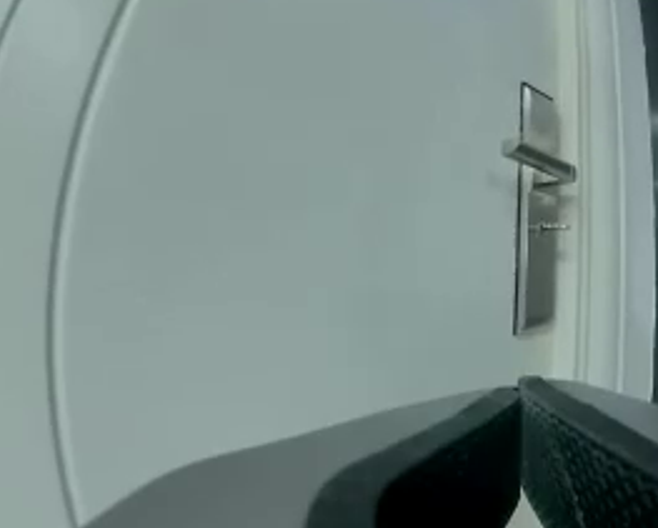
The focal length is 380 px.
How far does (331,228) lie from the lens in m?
0.34

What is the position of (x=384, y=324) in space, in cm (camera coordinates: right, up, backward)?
(4.8, -5.6, -35.5)

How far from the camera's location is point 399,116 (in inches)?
13.97

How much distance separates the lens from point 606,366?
16.82 inches

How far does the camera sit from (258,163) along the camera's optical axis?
1.022 feet

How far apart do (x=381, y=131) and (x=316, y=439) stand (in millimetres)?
309

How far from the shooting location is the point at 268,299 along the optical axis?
12.52 inches

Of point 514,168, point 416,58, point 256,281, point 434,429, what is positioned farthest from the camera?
point 514,168

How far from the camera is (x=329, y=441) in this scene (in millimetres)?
90

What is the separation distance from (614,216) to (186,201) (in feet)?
1.72

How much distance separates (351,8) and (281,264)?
24.7 cm

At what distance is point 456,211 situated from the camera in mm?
385

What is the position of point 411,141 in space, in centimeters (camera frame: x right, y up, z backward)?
(7.6, 12.2, -36.1)

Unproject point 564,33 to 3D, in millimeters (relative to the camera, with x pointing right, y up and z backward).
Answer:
(341, 371, -443)

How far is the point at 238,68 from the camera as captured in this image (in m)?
0.30

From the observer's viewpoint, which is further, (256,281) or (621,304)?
(621,304)

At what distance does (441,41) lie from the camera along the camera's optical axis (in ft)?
1.21

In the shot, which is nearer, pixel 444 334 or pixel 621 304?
pixel 444 334

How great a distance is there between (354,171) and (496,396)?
0.27m

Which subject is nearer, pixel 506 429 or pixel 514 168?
pixel 506 429

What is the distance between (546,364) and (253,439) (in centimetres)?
36.2

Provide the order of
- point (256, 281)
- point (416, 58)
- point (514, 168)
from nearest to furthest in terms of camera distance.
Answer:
point (256, 281) < point (416, 58) < point (514, 168)

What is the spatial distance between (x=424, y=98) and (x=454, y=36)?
10.1 cm
